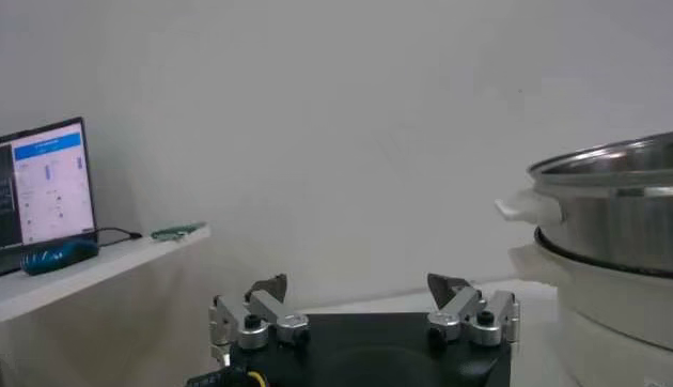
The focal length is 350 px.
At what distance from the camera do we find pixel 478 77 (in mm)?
614

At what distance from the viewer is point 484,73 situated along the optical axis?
611 millimetres

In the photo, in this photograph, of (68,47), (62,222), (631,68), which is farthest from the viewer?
(68,47)

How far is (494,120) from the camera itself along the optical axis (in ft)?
2.03

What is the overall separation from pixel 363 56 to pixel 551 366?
549 millimetres

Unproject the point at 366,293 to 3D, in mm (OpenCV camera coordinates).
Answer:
(62, 202, 710)

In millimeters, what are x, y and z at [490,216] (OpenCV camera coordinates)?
(282, 42, 642)

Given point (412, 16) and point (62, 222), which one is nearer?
point (412, 16)

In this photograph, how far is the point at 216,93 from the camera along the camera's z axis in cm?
72.0

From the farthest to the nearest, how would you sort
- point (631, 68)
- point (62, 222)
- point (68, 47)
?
1. point (68, 47)
2. point (62, 222)
3. point (631, 68)

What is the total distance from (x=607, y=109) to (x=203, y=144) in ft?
2.44

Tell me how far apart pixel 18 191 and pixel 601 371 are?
101.4 centimetres

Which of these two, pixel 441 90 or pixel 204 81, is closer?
pixel 441 90

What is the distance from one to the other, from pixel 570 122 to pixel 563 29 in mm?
152

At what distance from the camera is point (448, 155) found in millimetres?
642

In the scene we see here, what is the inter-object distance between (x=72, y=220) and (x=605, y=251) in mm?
859

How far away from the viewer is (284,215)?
0.72 metres

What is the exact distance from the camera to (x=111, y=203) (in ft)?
2.64

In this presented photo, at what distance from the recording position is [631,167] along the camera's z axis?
423 mm

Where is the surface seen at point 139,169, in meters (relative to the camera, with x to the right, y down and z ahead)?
(-0.437, -0.053, 0.779)

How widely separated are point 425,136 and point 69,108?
0.79 m

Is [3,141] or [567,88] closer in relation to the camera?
[567,88]

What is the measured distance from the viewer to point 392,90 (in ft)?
2.12
